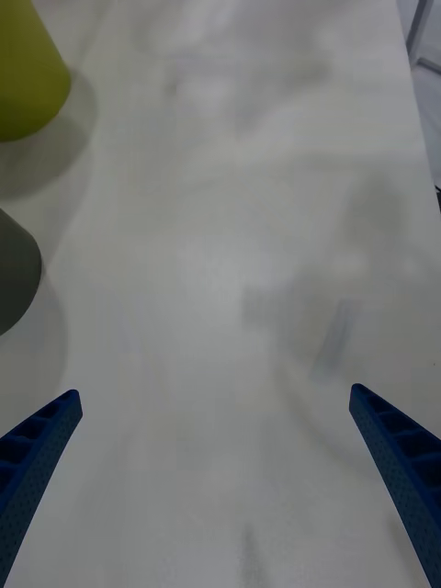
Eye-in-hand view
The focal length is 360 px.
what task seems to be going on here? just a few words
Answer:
unclear, nothing is being gripped
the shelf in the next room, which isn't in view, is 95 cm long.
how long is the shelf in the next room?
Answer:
the shelf in the next room is 95 cm long.
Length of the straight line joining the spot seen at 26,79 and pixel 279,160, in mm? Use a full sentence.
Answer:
In the real scene, the spot seen at 26,79 and pixel 279,160 are separated by 327 mm, point to point.
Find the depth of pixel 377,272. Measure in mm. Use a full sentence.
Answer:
The depth at pixel 377,272 is 343 mm.
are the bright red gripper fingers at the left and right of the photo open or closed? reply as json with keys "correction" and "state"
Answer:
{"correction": "the gripper fingers are blue, not bright red", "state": "open"}
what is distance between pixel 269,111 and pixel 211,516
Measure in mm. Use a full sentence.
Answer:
The segment joining pixel 269,111 and pixel 211,516 has a length of 431 mm.
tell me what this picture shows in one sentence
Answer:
two blue gripper fingers reach over a mostly bare, pale surface, with part of a yellow-green object and part of a dark grey one at the left edge.
